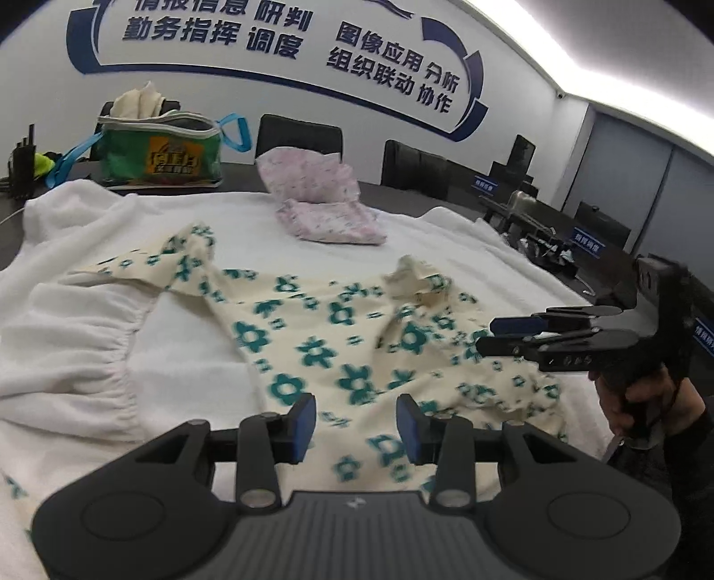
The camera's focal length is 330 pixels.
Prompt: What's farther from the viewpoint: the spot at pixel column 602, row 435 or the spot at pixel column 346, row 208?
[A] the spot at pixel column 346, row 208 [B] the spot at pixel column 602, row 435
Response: [A] the spot at pixel column 346, row 208

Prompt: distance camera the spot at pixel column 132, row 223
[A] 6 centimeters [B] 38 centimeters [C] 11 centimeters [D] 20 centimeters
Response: [B] 38 centimeters

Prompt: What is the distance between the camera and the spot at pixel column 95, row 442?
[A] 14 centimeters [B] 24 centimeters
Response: [A] 14 centimeters

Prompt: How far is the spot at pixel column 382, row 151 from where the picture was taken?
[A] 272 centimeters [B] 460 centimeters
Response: [A] 272 centimeters

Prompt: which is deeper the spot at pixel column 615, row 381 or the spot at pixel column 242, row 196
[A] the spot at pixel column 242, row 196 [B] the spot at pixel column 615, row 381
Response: [A] the spot at pixel column 242, row 196

